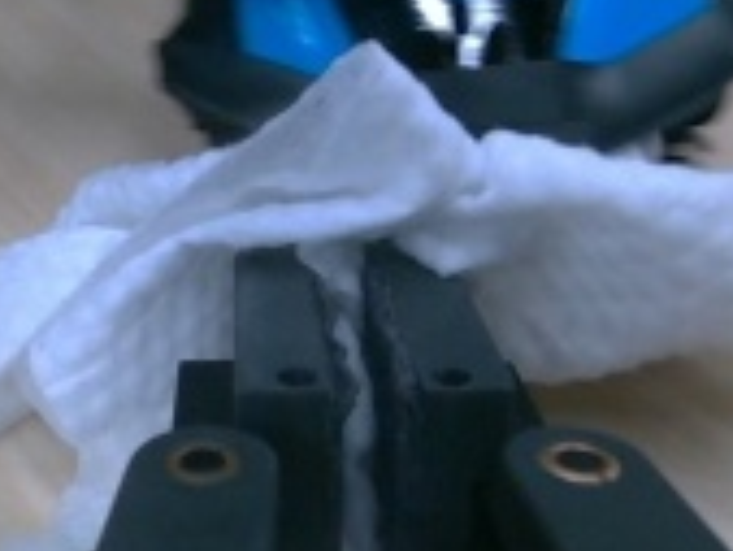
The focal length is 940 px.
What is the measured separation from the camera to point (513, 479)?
67 millimetres

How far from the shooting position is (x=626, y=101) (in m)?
0.093

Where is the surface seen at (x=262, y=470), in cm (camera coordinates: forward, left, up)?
(6.5, 0.7, -1.3)

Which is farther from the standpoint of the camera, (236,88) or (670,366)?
(670,366)

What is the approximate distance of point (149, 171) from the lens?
3.99 inches

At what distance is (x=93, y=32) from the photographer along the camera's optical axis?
0.148 m

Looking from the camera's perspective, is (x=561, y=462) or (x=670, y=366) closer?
(x=561, y=462)

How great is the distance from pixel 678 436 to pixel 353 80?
0.198 feet

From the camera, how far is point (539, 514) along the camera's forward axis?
64 mm

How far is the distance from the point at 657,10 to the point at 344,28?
0.035 meters

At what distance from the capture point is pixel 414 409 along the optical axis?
7.1 centimetres

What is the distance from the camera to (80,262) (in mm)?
99

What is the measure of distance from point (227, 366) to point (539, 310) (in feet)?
0.097

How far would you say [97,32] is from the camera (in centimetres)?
14.8

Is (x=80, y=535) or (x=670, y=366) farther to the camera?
(x=670, y=366)

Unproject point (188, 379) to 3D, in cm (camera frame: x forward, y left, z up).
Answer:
(8.2, 1.6, -0.9)

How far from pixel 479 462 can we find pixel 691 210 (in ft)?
0.096

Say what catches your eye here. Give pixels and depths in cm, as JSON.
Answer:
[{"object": "white wipe", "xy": [544, 245], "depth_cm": 8.7}]
